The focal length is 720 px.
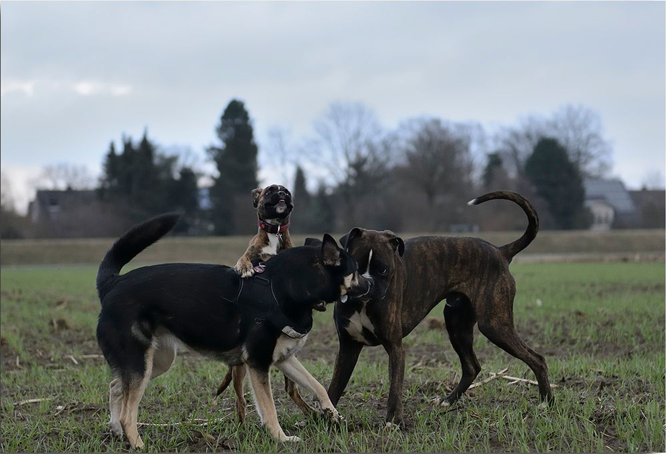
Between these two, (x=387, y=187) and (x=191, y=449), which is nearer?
(x=191, y=449)

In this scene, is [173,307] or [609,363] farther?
[609,363]

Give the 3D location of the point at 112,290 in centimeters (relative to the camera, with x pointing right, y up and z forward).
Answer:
(-186, -53, 604)

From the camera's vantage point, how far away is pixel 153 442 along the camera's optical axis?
604 cm

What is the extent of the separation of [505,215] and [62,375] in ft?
186

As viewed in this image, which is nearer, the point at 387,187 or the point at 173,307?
the point at 173,307

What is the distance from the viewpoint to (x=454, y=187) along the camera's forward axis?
7550cm

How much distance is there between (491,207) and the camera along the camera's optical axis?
64750mm

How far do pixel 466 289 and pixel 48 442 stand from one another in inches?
156

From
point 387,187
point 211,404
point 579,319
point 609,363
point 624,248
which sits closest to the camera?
point 211,404

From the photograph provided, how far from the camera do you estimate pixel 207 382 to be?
8539 millimetres

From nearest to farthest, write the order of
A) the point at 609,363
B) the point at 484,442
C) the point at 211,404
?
1. the point at 484,442
2. the point at 211,404
3. the point at 609,363

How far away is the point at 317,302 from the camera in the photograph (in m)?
5.94

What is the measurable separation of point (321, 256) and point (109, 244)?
51.5m

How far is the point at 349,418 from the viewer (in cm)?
647

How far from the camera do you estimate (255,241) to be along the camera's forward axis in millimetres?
6504

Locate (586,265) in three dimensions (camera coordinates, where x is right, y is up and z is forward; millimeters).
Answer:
(12848, -1947, 36375)

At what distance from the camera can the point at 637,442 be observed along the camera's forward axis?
5594mm

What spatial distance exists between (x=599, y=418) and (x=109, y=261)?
4.52 meters

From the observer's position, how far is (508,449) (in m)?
5.59

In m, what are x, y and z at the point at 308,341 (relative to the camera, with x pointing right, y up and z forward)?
(-0.46, -2.09, 13.08)

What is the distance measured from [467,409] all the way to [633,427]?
1.44 m

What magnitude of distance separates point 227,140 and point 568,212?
32043mm
